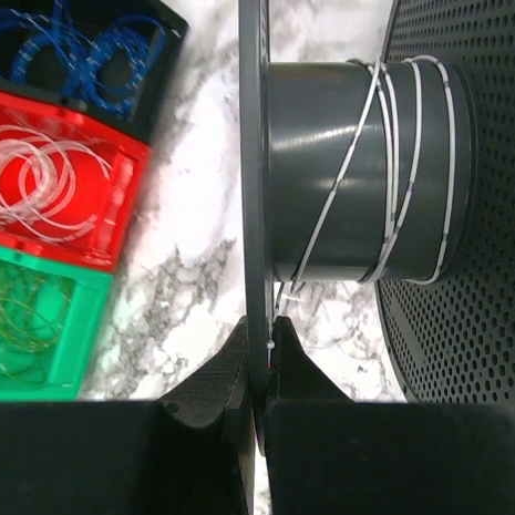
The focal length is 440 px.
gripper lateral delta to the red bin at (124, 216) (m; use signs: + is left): +0.141
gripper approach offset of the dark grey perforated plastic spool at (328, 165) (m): 0.028
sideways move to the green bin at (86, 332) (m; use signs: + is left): +0.172
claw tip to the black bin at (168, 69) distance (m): 0.335
